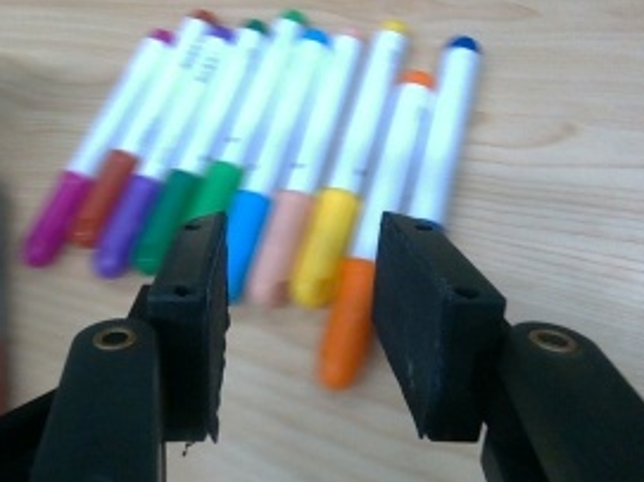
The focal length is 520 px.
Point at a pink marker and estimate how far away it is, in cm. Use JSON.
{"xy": [43, 241], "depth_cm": 23.1}
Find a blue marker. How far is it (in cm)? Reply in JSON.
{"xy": [250, 205], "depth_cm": 21.0}
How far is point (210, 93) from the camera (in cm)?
23.9
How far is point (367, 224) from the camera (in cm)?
19.6
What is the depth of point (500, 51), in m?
0.23
